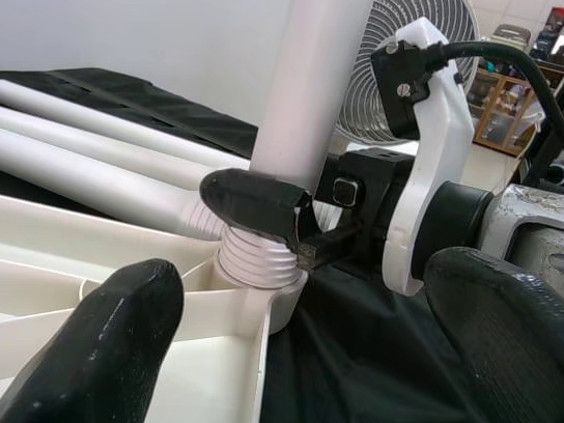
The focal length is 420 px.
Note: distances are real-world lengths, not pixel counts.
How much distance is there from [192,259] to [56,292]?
0.243 feet

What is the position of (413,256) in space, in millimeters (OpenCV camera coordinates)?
(54, 19, 173)

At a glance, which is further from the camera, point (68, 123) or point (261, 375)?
point (68, 123)

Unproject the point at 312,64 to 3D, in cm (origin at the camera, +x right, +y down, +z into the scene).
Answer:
(1.3, -6.2, 17.8)

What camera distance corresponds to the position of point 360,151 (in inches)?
7.97

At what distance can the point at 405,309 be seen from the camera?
11.46 inches

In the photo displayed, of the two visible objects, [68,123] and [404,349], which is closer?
[404,349]

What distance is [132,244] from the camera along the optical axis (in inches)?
9.49

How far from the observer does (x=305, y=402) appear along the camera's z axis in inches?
8.08

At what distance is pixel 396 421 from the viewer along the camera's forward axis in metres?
0.210

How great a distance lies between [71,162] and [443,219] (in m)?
0.261

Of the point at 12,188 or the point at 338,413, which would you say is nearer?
the point at 338,413

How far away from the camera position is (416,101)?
17.3 centimetres

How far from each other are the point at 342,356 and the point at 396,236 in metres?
0.101

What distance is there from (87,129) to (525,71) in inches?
15.19

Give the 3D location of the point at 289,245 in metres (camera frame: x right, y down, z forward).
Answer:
(0.003, 0.015, 0.182)

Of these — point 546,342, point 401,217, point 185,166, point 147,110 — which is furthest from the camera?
point 147,110

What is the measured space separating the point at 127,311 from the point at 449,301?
6.7cm

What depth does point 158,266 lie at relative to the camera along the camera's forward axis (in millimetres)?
90

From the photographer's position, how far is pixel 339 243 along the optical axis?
0.183 m

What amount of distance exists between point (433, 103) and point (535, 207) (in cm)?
5.5

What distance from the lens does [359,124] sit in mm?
253

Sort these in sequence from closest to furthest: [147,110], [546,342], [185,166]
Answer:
1. [546,342]
2. [185,166]
3. [147,110]
